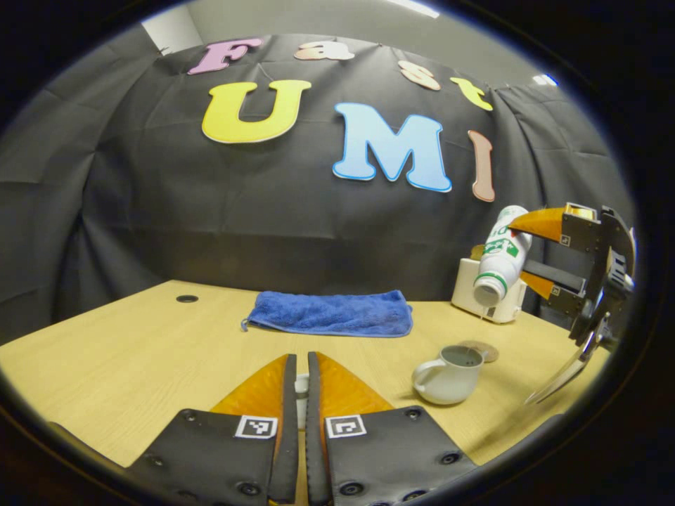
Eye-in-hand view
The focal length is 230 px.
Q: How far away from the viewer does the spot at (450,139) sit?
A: 63.7 centimeters.
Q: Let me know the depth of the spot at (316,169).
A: 58.4 centimeters.
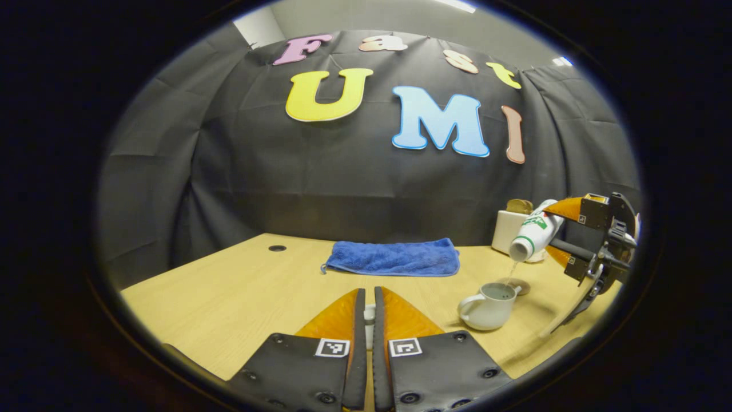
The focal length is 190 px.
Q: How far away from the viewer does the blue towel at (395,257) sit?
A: 44.3 centimeters.
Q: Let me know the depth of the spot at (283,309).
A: 22.8 centimeters.
